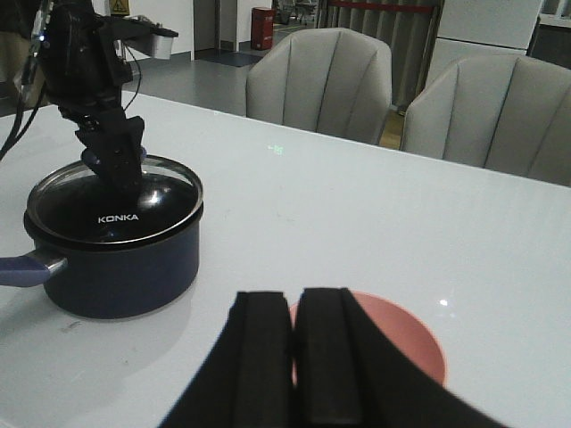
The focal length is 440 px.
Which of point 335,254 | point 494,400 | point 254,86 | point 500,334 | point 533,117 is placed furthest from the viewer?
point 254,86

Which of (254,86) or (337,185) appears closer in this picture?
(337,185)

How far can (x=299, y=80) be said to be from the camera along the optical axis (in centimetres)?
146.3

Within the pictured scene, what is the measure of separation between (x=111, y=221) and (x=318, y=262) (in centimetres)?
25.2

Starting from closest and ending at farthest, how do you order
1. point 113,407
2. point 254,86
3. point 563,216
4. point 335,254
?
point 113,407 < point 335,254 < point 563,216 < point 254,86

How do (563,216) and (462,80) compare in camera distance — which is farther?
(462,80)

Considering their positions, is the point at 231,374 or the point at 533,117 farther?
the point at 533,117

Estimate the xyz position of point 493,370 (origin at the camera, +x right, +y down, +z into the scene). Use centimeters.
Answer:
(19.8, 15.6, 41.6)

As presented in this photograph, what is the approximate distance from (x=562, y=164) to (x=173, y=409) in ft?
4.216

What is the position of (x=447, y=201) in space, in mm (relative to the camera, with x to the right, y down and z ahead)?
(272, -5, 730)

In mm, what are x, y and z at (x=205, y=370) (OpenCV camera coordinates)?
(-14, 29, 78)

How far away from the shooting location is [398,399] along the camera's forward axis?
6.9cm

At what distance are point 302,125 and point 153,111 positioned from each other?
0.597 meters

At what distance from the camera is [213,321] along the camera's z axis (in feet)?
1.449

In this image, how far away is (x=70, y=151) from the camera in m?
0.790

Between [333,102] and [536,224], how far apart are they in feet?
2.863

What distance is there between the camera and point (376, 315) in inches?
15.81

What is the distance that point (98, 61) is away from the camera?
0.376 metres

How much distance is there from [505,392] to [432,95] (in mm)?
986

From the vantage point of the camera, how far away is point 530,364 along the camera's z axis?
42.7cm

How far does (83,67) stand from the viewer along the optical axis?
0.367 m

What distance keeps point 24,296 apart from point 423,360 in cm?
39.0

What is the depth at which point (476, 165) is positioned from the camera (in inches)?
50.73
